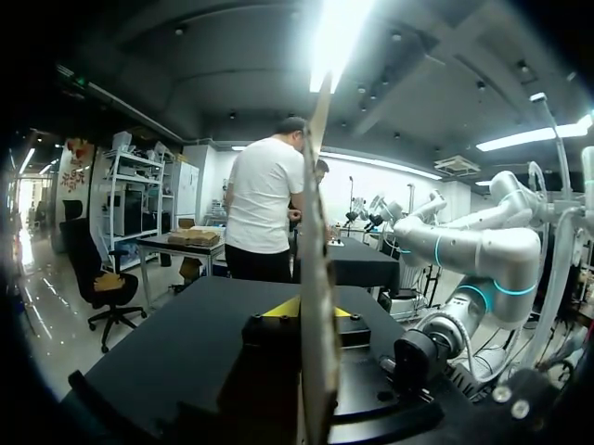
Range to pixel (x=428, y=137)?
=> Maybe 390.3cm.
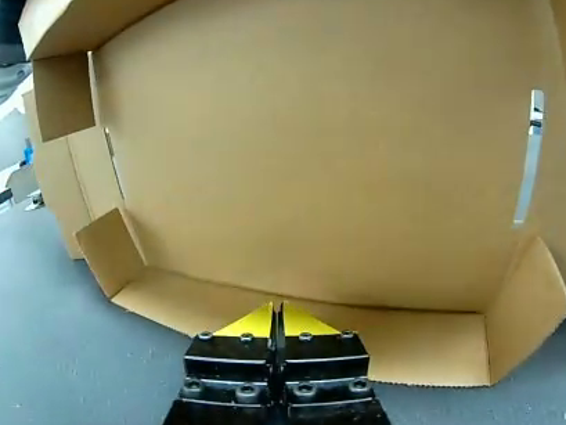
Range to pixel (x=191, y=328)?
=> Maybe 12.2cm.
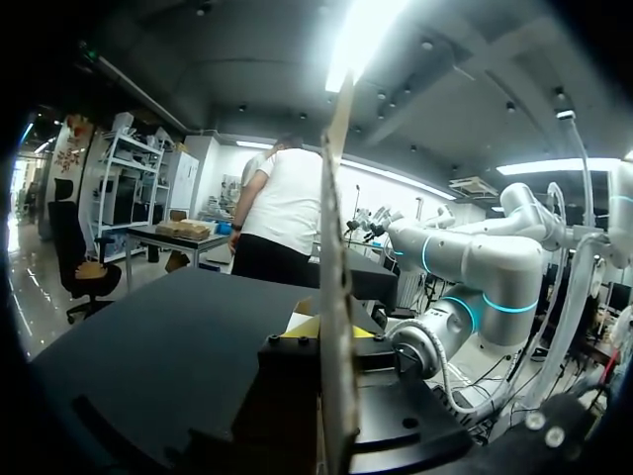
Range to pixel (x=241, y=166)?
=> Maybe 443.4cm.
